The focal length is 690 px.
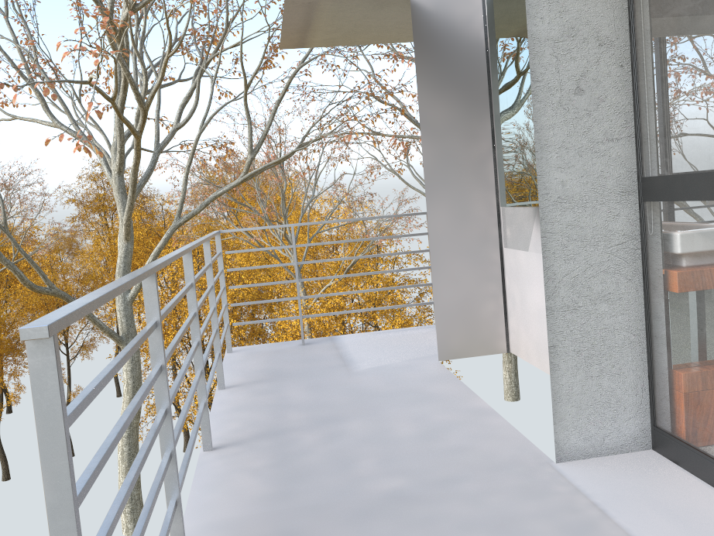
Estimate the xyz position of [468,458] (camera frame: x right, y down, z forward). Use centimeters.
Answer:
(46, 78, 282)

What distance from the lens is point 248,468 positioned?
2934 mm

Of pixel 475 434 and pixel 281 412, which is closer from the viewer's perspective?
pixel 475 434

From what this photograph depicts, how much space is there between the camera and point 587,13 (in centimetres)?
256

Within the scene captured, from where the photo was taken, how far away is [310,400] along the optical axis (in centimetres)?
384

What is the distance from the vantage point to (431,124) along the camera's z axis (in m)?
4.34

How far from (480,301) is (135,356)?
41.8ft

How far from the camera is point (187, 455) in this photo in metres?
2.50

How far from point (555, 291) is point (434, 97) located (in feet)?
6.81

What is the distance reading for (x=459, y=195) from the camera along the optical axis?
4.40 m

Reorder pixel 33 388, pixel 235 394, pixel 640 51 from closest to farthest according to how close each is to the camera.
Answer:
1. pixel 33 388
2. pixel 640 51
3. pixel 235 394

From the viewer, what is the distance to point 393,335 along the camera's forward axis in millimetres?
5447

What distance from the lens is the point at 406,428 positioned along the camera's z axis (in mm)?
3249

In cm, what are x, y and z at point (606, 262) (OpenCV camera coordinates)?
(97, -2, 266)

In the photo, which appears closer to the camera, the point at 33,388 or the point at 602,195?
the point at 33,388

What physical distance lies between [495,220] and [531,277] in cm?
56

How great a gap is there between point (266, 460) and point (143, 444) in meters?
1.29

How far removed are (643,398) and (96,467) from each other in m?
2.18

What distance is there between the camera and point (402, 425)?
130 inches

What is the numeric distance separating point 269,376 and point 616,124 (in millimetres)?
2742

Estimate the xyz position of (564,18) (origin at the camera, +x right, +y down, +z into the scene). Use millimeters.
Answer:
(780, -933, 2549)

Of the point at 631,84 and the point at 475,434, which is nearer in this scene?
the point at 631,84

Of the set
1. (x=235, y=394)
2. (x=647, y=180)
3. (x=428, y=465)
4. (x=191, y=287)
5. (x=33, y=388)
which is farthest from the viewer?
(x=235, y=394)
